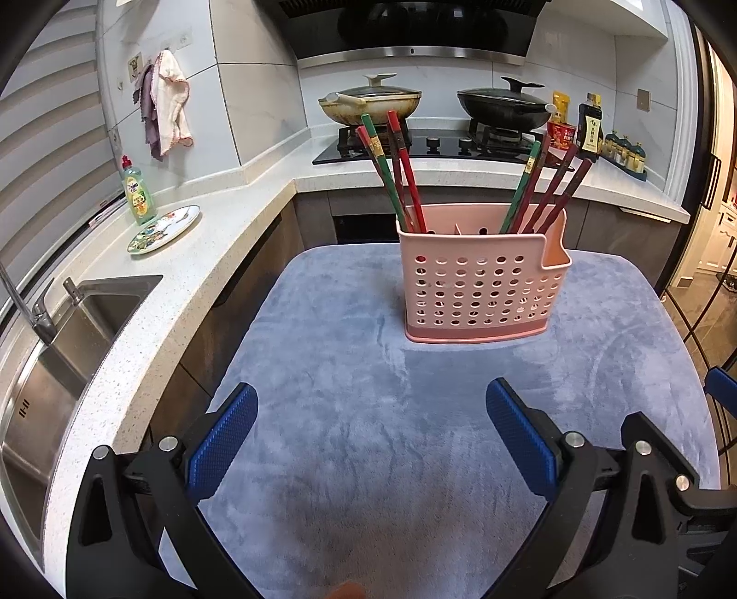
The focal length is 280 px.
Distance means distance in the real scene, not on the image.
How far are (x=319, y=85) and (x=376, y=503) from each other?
1305 millimetres

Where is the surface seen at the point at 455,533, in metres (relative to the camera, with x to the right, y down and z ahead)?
(0.073, 0.198, 0.170)

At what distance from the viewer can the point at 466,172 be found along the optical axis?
583mm

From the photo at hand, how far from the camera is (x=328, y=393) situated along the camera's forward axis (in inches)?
11.57

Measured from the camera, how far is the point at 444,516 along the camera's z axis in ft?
0.60

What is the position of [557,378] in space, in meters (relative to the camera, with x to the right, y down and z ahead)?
(0.212, 0.089, 0.260)

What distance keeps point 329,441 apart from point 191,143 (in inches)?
31.12

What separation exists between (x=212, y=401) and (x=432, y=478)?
10.57 inches

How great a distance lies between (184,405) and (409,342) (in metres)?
0.33

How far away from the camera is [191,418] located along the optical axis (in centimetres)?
33.2

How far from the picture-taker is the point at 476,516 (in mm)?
178

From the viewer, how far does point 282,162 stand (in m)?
0.80

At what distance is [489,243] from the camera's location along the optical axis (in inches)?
8.89

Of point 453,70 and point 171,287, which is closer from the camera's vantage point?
point 171,287

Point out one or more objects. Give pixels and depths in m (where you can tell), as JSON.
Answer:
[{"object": "dish soap bottle", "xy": [137, 191], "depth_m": 0.572}, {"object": "pink perforated utensil holder", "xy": [482, 287], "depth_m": 0.264}, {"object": "sink", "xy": [60, 349]}, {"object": "patterned plate", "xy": [164, 224], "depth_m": 0.533}, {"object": "white counter", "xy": [184, 267], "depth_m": 0.398}, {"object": "grey-blue mat", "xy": [368, 437], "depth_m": 0.251}]

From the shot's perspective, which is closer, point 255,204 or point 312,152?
point 255,204

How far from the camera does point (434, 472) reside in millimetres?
217
